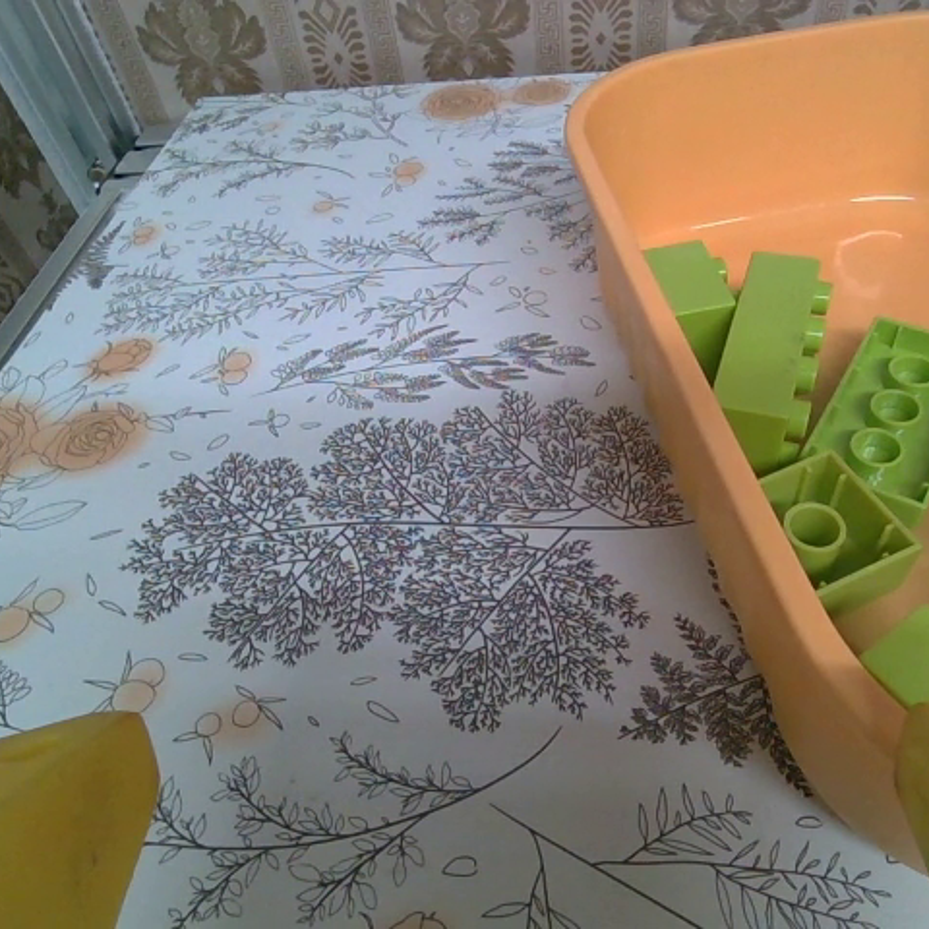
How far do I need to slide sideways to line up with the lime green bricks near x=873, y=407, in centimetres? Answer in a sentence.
Seen from the wrist camera, the lime green bricks near x=873, y=407 is offset from the fingertips by 9.3 centimetres to the right.
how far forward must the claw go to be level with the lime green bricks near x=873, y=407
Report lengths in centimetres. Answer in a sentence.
The approach-axis offset between the TCP and the lime green bricks near x=873, y=407 is 11.6 centimetres.
